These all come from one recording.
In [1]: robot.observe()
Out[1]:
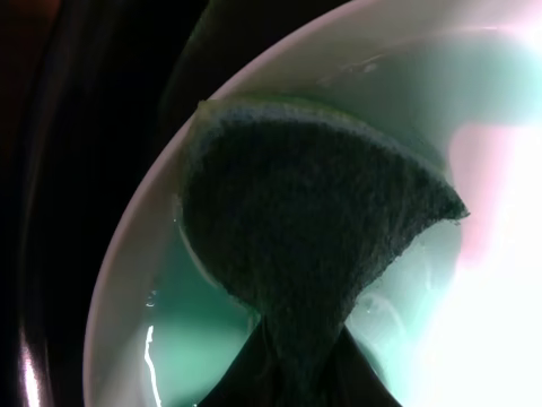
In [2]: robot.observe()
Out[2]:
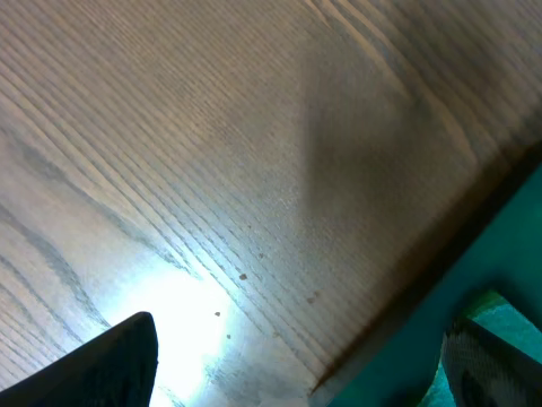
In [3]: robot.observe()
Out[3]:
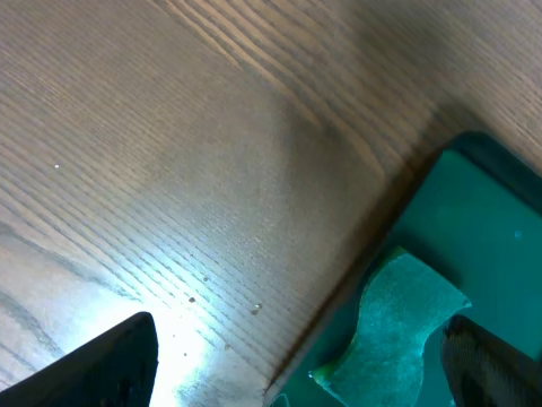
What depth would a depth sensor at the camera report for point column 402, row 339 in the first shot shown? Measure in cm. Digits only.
11.0

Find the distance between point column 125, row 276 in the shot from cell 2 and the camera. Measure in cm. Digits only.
24.7

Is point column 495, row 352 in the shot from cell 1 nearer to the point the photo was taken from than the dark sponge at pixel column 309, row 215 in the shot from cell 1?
Nope

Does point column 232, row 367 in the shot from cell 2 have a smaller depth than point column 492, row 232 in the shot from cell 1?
Nope

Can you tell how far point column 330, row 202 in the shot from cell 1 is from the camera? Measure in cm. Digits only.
8.5

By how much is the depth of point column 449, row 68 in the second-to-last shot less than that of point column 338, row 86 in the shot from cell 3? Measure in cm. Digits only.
4.5

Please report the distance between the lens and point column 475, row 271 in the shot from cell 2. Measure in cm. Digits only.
23.4

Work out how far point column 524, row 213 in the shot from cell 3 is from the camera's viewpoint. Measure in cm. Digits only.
28.3

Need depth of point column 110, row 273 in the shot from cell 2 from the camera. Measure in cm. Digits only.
24.8

